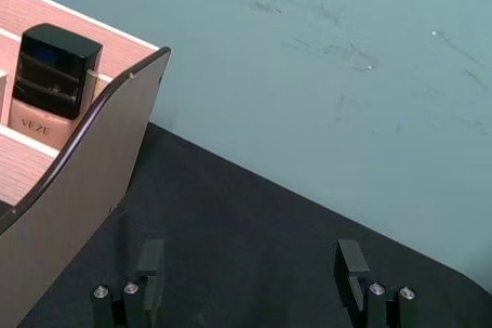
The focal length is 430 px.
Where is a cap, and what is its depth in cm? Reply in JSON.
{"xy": [56, 57], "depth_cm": 22.3}
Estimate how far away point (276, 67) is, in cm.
43.4
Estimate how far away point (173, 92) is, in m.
0.477
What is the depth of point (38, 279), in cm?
23.7
